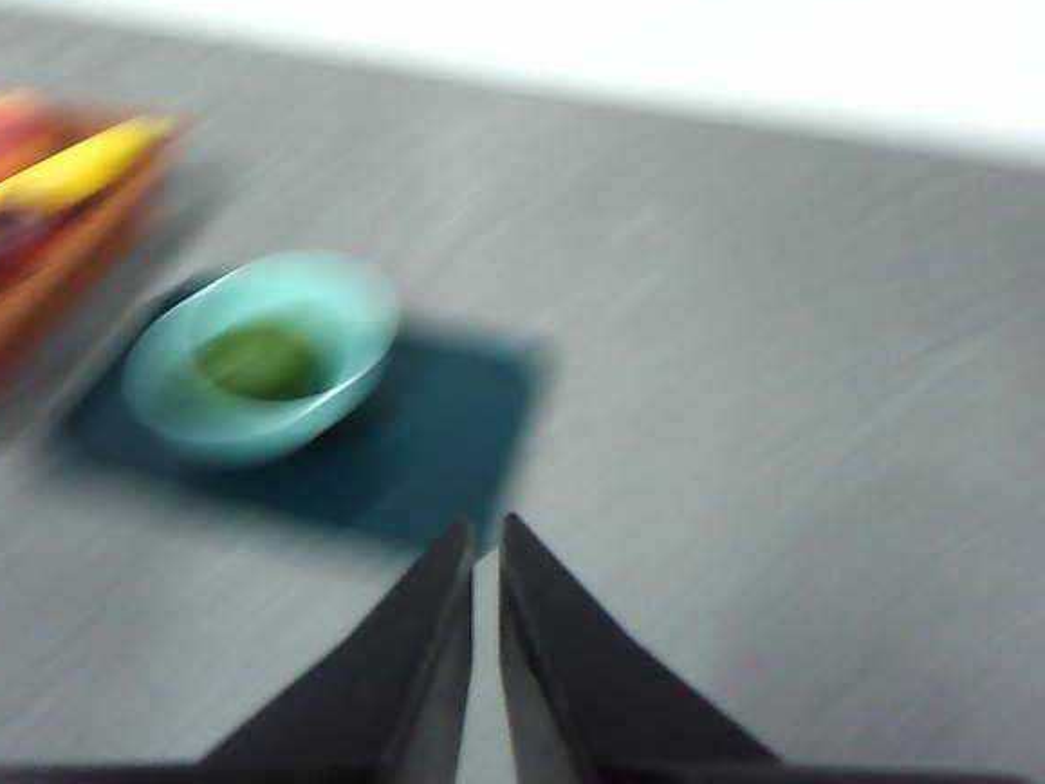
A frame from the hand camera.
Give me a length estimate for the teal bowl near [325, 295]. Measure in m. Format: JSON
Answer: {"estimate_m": 0.185}
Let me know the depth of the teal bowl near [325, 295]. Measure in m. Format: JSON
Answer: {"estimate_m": 0.485}
